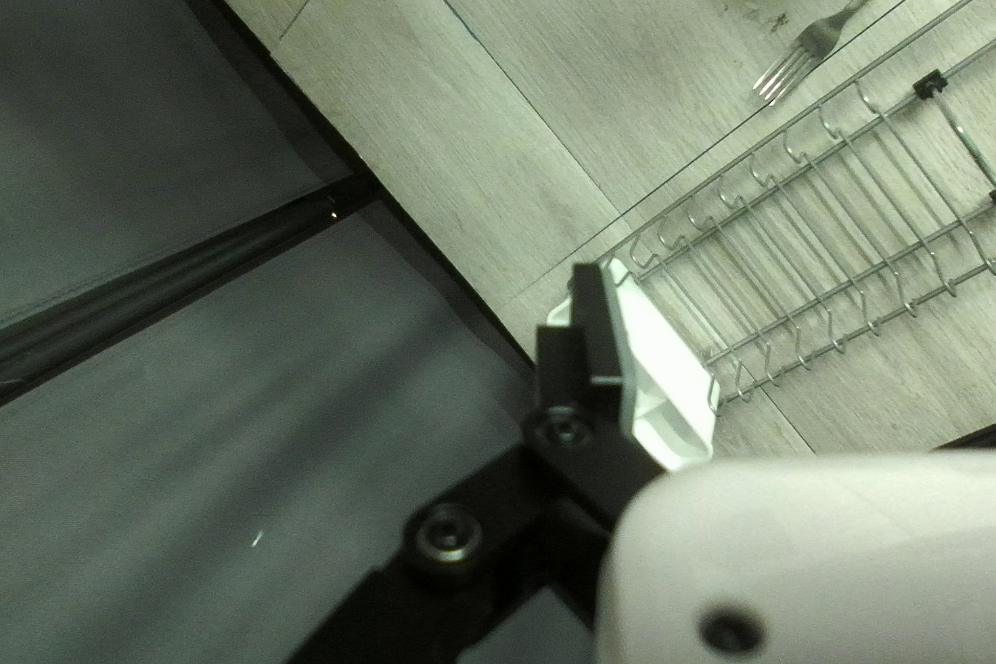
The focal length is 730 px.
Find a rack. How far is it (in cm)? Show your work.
Pixel: (804, 248)
Endpoints: (837, 86), (972, 277)
Size in the image = sqrt((972 - 837)**2 + (277 - 86)**2) = 234 px
Physical size ~ 16.5 cm
Depth = focal length * physical size / size in the image = 730 * 16.5 / 234 = 51.5 cm
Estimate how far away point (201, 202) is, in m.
0.609
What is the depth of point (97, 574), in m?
0.404
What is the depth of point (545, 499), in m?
0.101
